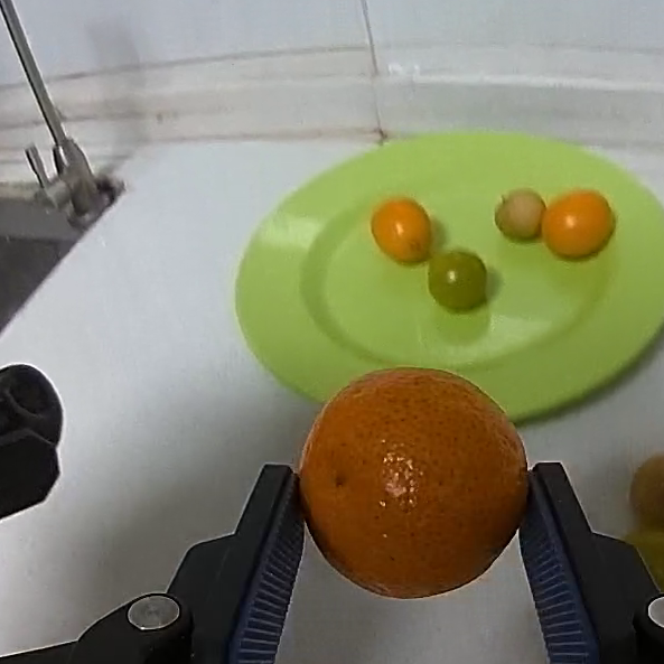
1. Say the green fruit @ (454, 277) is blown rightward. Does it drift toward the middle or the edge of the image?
the edge
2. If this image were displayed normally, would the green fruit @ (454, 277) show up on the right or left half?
right
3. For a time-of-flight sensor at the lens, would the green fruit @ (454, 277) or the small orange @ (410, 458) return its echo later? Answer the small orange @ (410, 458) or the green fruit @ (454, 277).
the green fruit
